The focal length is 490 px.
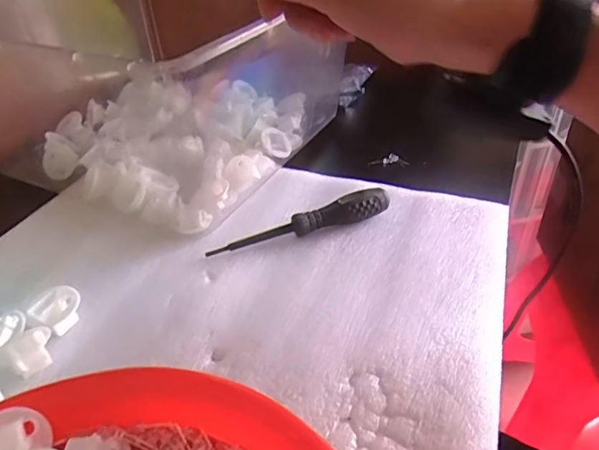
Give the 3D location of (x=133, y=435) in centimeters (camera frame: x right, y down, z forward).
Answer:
(-8.2, 10.4, 24.1)

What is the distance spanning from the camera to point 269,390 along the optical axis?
0.878 ft

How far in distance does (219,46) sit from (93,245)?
0.188 metres

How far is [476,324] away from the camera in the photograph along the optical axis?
0.979 feet

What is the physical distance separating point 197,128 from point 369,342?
29.5 cm

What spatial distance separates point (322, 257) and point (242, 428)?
14.9cm

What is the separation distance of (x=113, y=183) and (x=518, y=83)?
1.039ft

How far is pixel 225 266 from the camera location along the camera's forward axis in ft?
1.142

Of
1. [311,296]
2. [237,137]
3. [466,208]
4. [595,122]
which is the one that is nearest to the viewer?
[595,122]

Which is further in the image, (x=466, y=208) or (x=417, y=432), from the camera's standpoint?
(x=466, y=208)

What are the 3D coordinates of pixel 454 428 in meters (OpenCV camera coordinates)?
(0.079, 0.104, 0.247)

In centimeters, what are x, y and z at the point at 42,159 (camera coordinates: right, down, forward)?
(-24.7, -6.3, 46.8)

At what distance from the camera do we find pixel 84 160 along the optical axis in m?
0.455

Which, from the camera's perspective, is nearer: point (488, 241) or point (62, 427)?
point (62, 427)

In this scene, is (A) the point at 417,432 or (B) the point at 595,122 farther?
(B) the point at 595,122

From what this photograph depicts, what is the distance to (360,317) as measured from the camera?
1.008 feet

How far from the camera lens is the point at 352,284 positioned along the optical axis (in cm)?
33.0

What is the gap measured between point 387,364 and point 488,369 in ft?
0.184

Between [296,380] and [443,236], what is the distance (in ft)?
0.547

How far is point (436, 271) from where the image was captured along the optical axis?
1.108 ft

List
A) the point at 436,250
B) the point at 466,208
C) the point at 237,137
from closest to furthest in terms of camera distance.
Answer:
1. the point at 436,250
2. the point at 466,208
3. the point at 237,137

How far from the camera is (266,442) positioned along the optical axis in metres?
0.223

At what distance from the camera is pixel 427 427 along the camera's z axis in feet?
0.815
